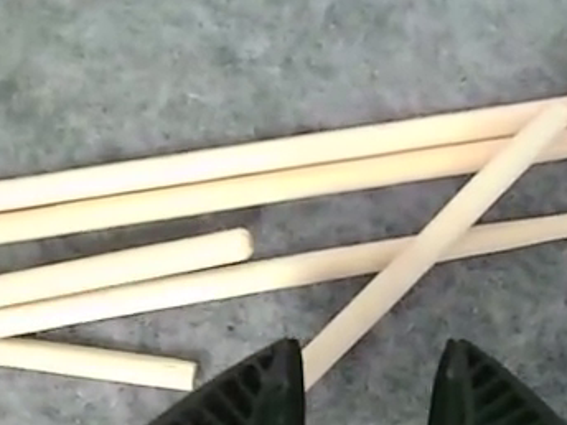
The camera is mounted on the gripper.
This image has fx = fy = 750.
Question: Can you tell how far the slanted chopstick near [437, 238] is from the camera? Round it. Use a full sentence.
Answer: From the lens, the slanted chopstick near [437, 238] is about 13 cm away.

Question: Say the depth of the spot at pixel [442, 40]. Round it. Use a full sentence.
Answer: From the lens, the spot at pixel [442, 40] is about 14 cm away.

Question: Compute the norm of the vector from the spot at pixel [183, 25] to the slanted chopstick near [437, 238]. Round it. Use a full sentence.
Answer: The distance of the spot at pixel [183, 25] from the slanted chopstick near [437, 238] is about 6 cm.

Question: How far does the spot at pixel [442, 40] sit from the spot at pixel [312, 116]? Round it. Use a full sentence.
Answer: The real-world distance between the spot at pixel [312, 116] and the spot at pixel [442, 40] is approximately 3 cm.

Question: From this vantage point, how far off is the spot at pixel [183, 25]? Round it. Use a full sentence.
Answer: Relative to the camera, the spot at pixel [183, 25] sits at a depth of 14 cm.

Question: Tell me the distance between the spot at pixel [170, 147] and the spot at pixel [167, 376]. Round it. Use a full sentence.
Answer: The segment joining the spot at pixel [170, 147] and the spot at pixel [167, 376] has a length of 4 cm.

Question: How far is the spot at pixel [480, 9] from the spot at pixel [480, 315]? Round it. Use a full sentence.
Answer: The spot at pixel [480, 9] and the spot at pixel [480, 315] sit about 6 cm from each other.

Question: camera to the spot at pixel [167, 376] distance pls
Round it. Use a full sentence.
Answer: Along the camera's viewing axis, the spot at pixel [167, 376] is 14 cm out.

